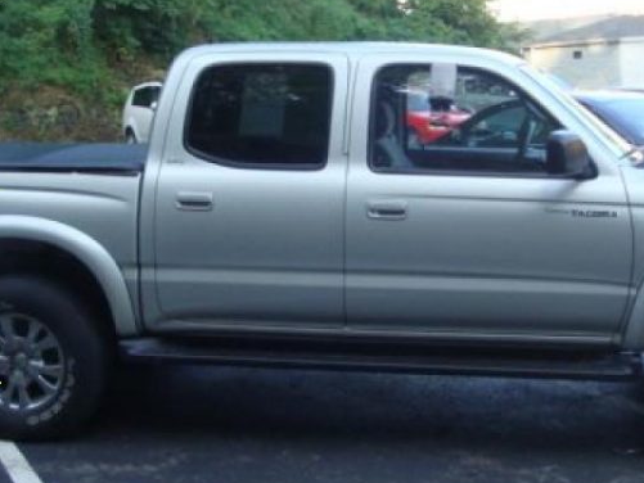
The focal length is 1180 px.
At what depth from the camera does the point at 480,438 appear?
5.96 meters

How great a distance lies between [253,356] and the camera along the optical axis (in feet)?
18.5

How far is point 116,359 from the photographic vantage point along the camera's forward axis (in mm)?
5945

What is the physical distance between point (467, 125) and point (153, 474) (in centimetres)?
219

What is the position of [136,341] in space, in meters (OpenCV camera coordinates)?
(-0.90, 0.48, 5.80)

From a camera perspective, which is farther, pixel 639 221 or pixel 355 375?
pixel 355 375

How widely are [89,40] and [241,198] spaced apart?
19553mm

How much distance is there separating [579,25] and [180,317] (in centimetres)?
1229

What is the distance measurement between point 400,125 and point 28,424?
7.60ft

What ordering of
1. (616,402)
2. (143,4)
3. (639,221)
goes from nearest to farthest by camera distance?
(639,221) → (616,402) → (143,4)

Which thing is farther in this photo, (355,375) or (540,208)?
(355,375)

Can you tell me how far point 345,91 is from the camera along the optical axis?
18.4 ft

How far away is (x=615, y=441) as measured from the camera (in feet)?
19.3

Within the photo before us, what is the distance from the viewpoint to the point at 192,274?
222 inches

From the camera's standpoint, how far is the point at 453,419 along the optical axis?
248 inches

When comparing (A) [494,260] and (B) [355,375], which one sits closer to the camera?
(A) [494,260]

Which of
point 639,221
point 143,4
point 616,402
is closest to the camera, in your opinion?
point 639,221

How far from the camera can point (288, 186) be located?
5.55 metres

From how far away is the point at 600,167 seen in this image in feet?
17.7

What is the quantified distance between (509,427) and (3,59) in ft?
62.7

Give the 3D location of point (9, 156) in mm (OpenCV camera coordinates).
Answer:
(-1650, -453, 6275)

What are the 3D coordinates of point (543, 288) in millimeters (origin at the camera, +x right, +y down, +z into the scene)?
(1012, 214, 5400)

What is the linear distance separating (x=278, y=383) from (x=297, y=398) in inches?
13.4
